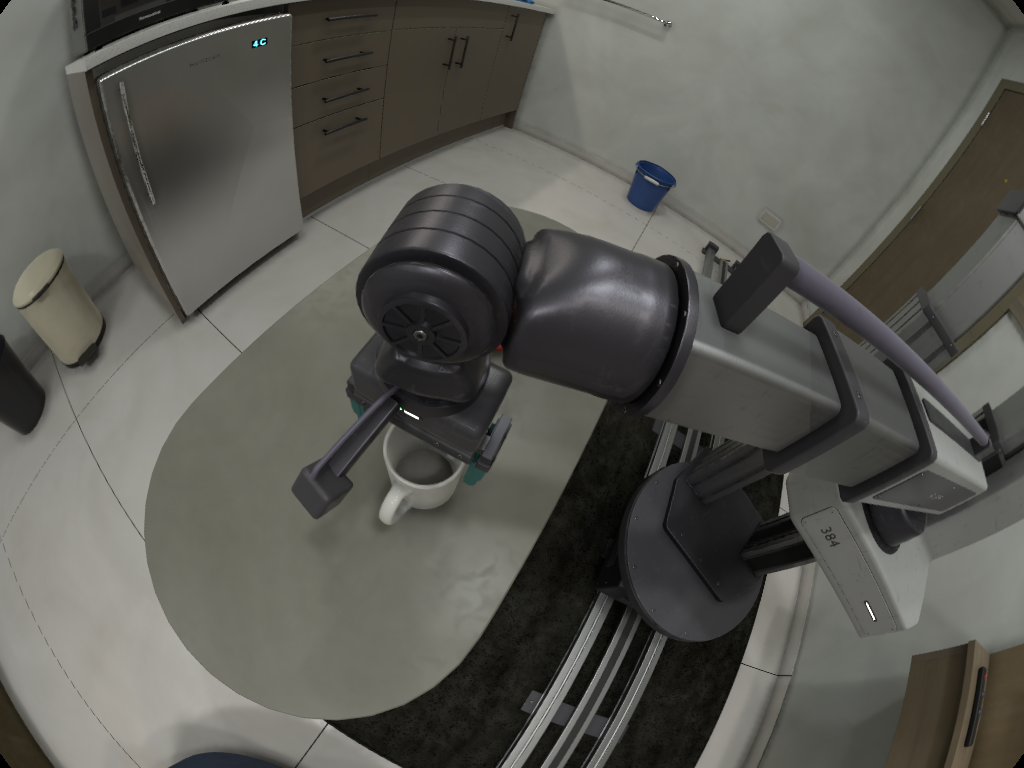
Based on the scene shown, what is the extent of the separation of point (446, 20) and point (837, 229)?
2.36 metres

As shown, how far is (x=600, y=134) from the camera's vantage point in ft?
6.53

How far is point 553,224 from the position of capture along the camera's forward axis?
758mm

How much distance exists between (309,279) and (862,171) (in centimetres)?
278.7

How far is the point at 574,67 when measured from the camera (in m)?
1.72

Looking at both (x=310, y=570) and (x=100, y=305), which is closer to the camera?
(x=310, y=570)

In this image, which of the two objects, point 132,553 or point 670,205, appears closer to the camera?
point 132,553

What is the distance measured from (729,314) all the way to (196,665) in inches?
45.10

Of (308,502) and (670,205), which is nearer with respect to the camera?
(308,502)

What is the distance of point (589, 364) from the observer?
151mm

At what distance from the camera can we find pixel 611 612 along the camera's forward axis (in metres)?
0.83

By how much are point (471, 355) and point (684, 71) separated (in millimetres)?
2355

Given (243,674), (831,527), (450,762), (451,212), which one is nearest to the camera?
(451,212)

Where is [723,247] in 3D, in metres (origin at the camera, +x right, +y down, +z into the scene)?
(1.345, -0.868, 2.056)

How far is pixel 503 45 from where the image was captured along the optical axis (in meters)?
1.46

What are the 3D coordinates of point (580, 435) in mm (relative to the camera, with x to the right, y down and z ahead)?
(92, 69, 501)

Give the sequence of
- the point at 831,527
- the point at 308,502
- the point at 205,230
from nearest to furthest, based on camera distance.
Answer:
the point at 308,502
the point at 831,527
the point at 205,230

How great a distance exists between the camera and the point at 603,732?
64.0 cm

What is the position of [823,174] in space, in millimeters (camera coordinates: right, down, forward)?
(1767, -1188, 1409)

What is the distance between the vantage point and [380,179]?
5.046ft

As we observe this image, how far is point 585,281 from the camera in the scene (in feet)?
0.46

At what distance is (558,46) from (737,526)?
8.388ft

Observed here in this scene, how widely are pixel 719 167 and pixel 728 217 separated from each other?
32.9 centimetres
